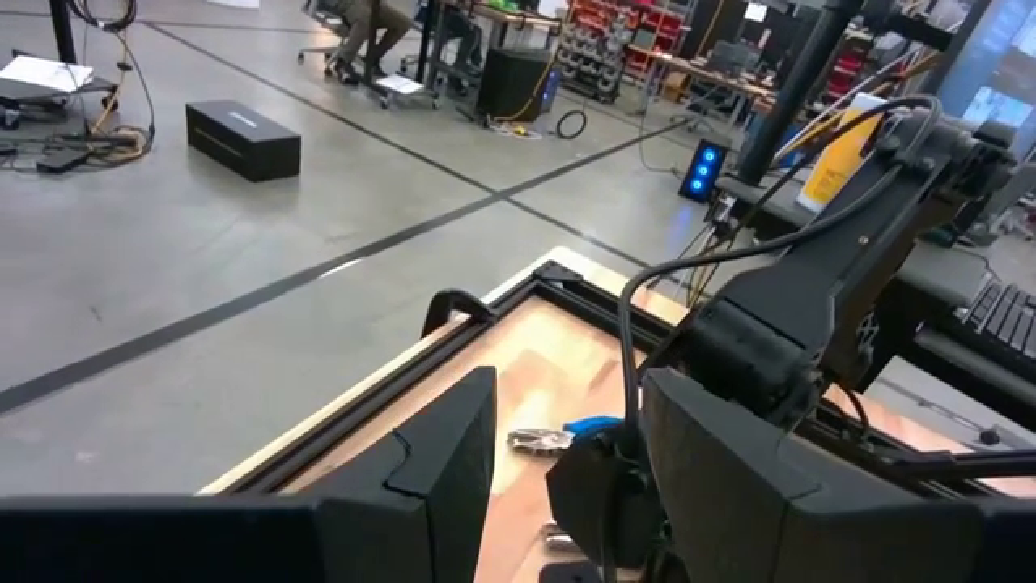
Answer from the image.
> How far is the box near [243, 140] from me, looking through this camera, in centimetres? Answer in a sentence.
In this image, the depth of the box near [243, 140] is roughly 257.8 cm.
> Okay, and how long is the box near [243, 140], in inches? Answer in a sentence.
From one end to the other, the box near [243, 140] is roughly 25.3 in.
